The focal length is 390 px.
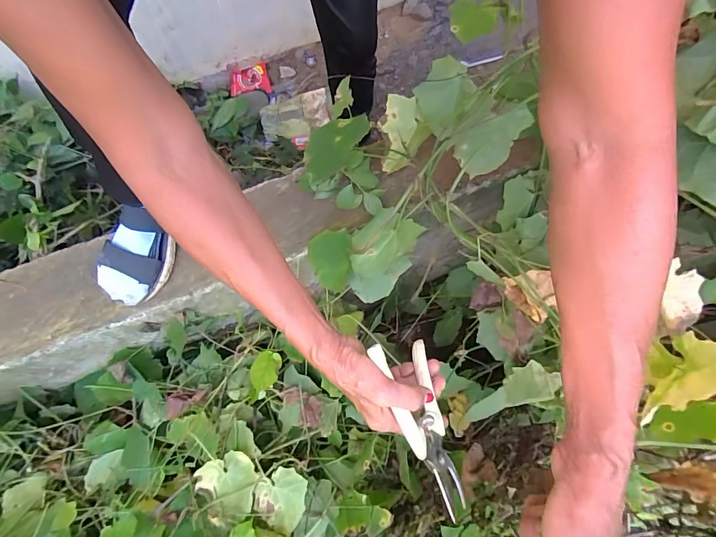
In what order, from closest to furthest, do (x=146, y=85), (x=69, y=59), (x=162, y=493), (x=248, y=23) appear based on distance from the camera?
(x=69, y=59) < (x=146, y=85) < (x=162, y=493) < (x=248, y=23)

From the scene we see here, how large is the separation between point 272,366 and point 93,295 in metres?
0.30

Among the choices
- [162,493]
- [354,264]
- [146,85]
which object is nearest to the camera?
[146,85]

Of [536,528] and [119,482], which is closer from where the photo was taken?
[536,528]

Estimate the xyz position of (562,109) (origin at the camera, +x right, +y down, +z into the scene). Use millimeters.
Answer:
(117, -91, 222)

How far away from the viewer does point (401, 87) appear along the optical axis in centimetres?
111.3

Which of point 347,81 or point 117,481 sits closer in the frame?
point 347,81

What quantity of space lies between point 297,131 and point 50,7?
0.88 meters

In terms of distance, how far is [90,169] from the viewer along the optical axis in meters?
0.92

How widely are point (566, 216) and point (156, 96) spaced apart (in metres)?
0.28

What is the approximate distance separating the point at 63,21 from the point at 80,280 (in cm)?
51.3

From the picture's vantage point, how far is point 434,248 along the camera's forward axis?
2.927ft

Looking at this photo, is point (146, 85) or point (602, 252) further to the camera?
point (146, 85)

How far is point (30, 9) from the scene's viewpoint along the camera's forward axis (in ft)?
0.64

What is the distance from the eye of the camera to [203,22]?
100.2 cm

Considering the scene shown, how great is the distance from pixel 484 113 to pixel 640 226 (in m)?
0.35

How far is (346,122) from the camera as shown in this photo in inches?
23.12

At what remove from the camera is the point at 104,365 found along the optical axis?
698 millimetres

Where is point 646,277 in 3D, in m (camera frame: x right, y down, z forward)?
(0.162, 0.005, 0.218)

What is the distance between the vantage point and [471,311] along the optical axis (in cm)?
84.4

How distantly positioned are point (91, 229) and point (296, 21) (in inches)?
29.74

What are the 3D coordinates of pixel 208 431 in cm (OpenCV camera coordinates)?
(-25.2, 27.4, 65.3)

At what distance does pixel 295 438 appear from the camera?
2.096 ft
